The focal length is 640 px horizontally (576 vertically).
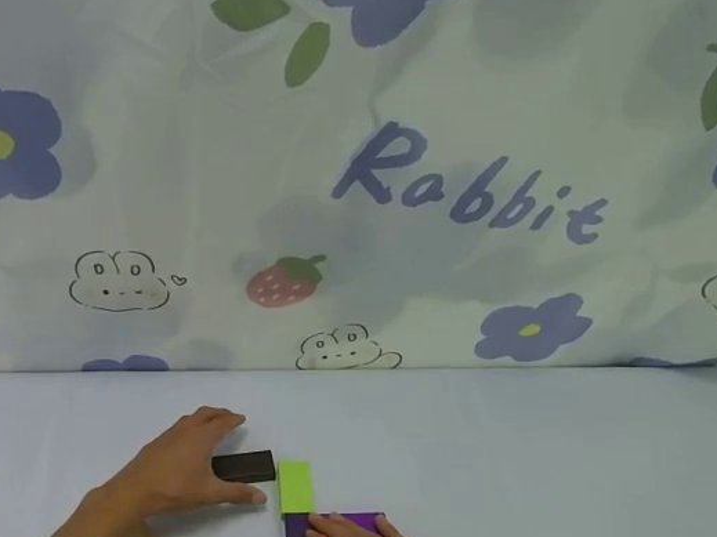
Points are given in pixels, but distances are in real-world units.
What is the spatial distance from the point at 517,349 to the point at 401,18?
16.79 inches

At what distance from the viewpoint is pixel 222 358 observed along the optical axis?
0.701 metres

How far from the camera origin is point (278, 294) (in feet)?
2.051

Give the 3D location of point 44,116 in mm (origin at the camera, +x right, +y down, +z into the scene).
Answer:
(-227, -123, 459)

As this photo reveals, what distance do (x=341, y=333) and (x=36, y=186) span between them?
1.108ft

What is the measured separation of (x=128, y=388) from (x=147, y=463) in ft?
0.601

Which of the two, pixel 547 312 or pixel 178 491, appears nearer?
pixel 178 491

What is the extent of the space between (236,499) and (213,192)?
291mm

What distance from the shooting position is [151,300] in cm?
60.5

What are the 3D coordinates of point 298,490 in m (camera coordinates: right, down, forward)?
(-0.053, 0.225, 0.566)

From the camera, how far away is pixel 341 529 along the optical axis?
1.681 feet

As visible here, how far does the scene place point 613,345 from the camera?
0.758 m

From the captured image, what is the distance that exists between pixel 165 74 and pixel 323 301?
28.4 cm

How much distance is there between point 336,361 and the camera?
28.32 inches

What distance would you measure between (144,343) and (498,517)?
39.4cm

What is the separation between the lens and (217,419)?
1.886ft

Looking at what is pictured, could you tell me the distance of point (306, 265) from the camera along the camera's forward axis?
0.601 metres

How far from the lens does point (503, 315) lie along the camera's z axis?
2.294 feet

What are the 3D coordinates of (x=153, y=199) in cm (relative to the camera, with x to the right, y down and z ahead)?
(-16.7, -6.3, 52.0)
